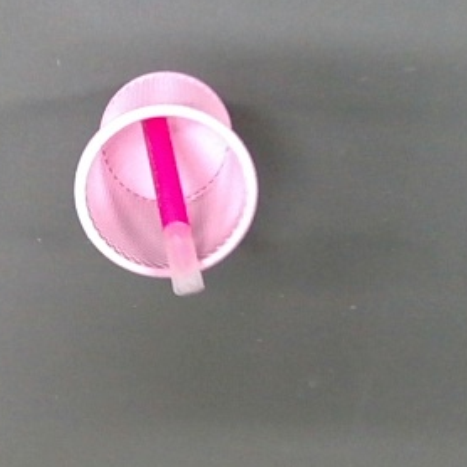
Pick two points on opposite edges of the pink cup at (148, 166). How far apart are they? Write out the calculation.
Actual size ≈ 8.9 cm
Opposite edges: (90, 138), (251, 218)
Size in pixels = √((251 - 90)² + (218 - 138)²) = 180 px
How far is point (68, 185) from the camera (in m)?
0.421
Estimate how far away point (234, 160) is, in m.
0.360
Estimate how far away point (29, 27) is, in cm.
37.1
